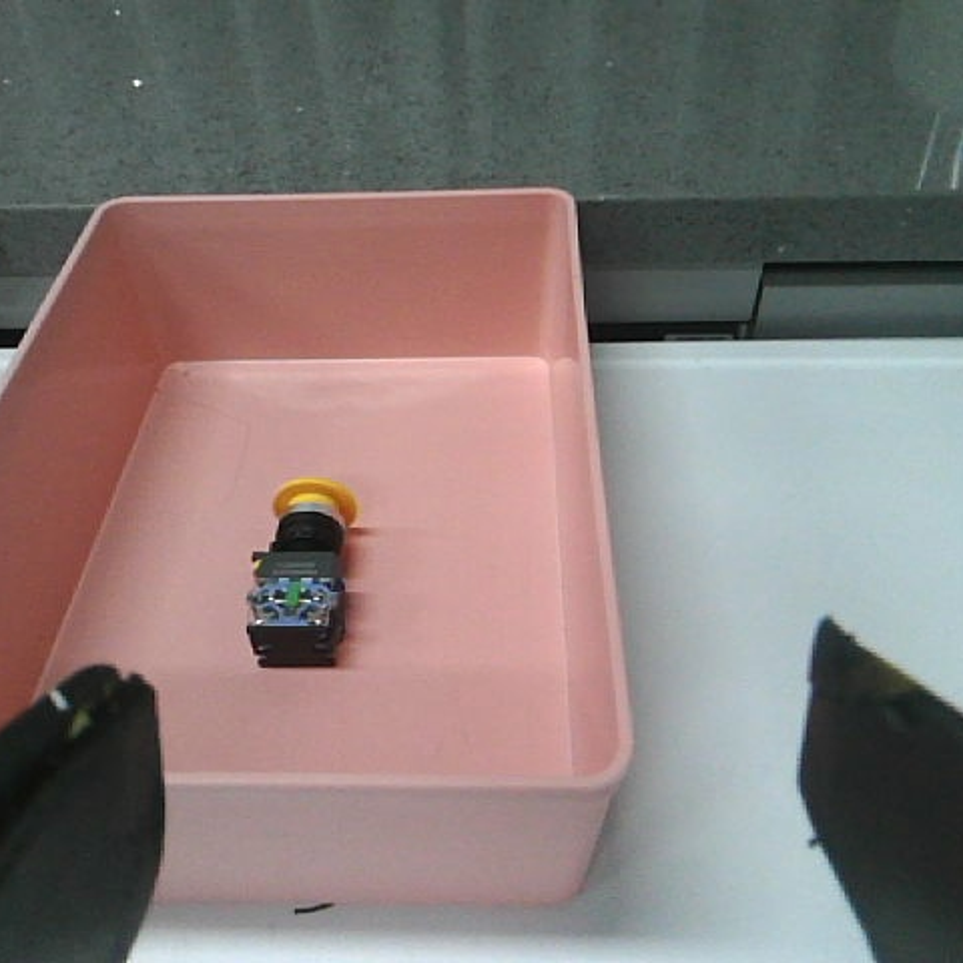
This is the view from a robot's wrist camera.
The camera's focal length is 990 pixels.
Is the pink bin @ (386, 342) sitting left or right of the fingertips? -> left
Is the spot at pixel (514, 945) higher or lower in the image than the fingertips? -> lower
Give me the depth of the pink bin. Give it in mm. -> around 548 millimetres
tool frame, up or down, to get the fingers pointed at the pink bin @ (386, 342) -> down
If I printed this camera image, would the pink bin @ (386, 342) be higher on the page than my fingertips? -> yes
